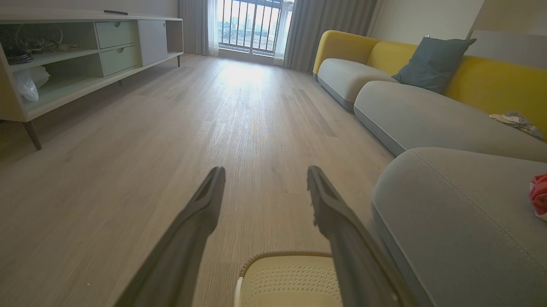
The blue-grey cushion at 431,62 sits 147.9cm from the camera.
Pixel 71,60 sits 108.2cm from the camera.
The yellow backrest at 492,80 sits 115.9cm from the camera.
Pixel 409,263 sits 52.4cm from the camera.
